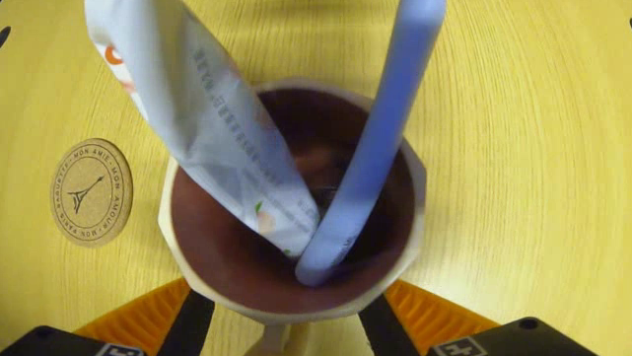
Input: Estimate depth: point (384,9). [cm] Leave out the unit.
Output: 20
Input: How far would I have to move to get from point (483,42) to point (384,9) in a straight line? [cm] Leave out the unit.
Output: 8
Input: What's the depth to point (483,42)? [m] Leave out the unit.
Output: 0.19
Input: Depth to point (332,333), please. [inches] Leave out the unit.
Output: 7
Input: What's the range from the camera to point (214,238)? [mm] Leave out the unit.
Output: 100
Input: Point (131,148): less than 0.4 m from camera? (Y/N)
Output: Y
